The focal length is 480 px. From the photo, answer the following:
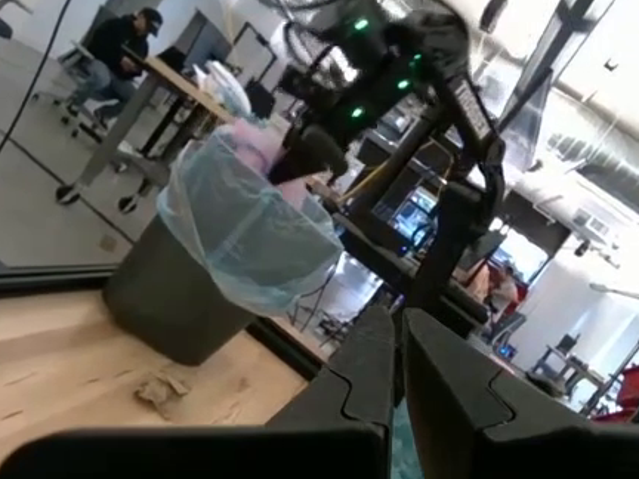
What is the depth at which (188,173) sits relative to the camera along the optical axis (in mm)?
506

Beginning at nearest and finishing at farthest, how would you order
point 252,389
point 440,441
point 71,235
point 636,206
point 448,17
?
point 440,441
point 448,17
point 252,389
point 71,235
point 636,206

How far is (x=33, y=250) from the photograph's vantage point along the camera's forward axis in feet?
6.694

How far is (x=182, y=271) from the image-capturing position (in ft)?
1.758

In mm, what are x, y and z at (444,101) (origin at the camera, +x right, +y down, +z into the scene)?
(154, -169, 578)

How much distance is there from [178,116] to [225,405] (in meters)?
3.056

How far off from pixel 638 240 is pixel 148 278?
13.514 ft

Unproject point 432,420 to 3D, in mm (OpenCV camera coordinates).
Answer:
(19, 30, 77)

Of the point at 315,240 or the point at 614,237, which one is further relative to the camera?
the point at 614,237

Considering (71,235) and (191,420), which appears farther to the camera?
(71,235)

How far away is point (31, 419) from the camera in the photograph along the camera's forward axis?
1.231 feet

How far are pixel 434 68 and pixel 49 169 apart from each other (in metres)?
2.909

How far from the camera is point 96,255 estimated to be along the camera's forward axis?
7.812 feet

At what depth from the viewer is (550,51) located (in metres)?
2.022

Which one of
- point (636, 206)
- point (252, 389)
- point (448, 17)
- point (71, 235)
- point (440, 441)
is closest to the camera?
point (440, 441)

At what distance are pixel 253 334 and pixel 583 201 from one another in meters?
3.766

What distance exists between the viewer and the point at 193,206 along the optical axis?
51.4 cm

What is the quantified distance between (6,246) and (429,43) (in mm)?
1975

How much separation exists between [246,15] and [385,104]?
3.954 m

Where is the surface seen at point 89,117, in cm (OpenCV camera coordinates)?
(-183.7, -97.9, 399.3)

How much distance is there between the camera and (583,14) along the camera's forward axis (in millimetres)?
1825

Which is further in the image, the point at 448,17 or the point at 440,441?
the point at 448,17

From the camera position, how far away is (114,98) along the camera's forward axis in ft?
12.775
